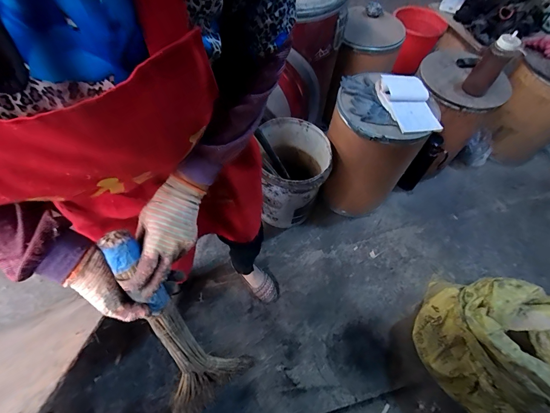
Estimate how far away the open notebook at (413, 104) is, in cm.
105.3
